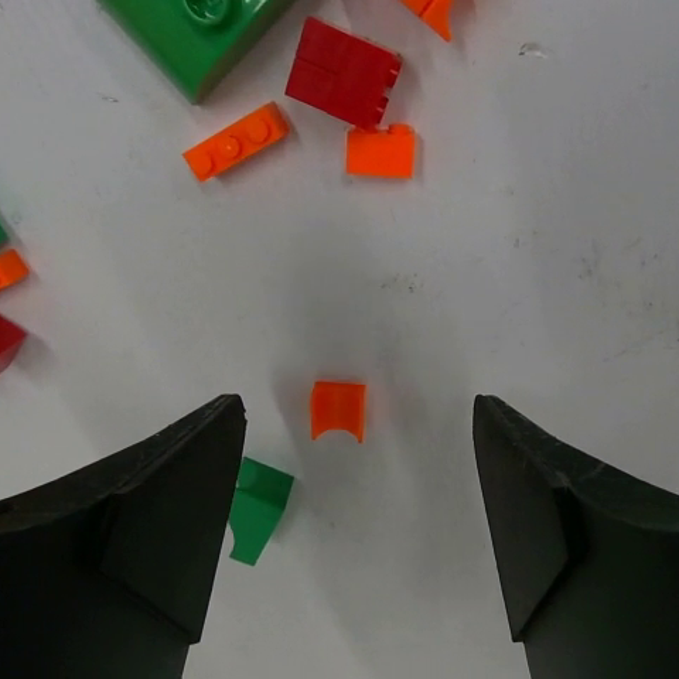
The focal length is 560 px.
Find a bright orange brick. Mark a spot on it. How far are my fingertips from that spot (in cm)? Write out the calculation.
Where the fingertips would meet: pixel (354, 407), depth: about 14.9 cm
Bright orange brick: pixel (376, 152), depth: about 12.8 cm
Forward = object depth - fingertip depth = 12.8 - 14.9 = -2.1 cm
Right of the fingertips: about 0.6 cm
Down from the fingertips: about -6.1 cm
Distance = sqrt(forward^2 + right^2 + down^2) = sqrt((-2.1)^2 + 0.6^2 + (-6.1)^2) = 6.5 cm
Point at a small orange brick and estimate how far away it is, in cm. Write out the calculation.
Location: (253, 133)
Edge pixels: (192, 169), (283, 116)
Size in the image = sqrt((283 - 192)^2 + (169 - 116)^2) = 105 px
True size: about 2.5 cm
Distance = focal length * true size / size in the image = 560 * 2.5 / 105 = 13.3 cm
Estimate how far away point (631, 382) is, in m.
0.162
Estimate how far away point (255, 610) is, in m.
0.228
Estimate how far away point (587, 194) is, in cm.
13.6
